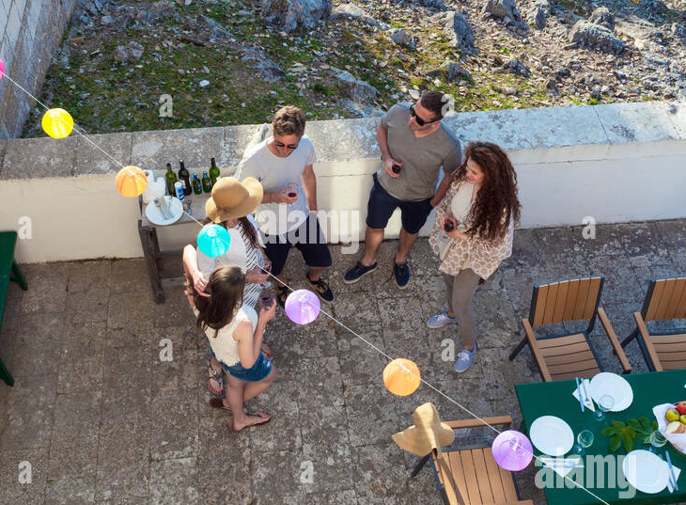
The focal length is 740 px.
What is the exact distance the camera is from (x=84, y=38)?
846cm

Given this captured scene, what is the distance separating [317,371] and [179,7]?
6008 mm

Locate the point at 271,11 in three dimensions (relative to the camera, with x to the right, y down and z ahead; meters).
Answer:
(-0.95, -3.15, 9.75)

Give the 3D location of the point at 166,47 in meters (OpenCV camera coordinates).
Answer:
(-2.01, -2.32, 8.39)

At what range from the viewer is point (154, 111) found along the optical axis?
723cm

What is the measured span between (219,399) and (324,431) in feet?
2.44

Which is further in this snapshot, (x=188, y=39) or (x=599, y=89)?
(x=599, y=89)

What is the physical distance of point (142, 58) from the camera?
319 inches

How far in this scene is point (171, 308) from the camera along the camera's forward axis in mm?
5497

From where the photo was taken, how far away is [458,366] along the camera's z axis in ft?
17.3

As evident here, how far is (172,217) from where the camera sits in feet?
16.2

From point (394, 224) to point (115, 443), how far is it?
2647mm

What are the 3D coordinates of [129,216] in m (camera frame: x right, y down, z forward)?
(-1.58, -0.26, 5.38)

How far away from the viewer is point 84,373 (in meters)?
5.13

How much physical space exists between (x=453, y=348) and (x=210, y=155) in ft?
7.28

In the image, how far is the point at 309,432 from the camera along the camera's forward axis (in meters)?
4.94

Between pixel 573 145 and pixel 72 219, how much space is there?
12.0ft

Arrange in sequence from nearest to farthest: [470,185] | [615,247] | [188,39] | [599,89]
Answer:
[470,185], [615,247], [188,39], [599,89]

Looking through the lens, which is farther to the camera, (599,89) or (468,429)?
(599,89)

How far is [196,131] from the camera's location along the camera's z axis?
17.6 feet

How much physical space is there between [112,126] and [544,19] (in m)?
9.10

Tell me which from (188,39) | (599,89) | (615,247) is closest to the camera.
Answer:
(615,247)

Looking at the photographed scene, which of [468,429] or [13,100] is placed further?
[13,100]
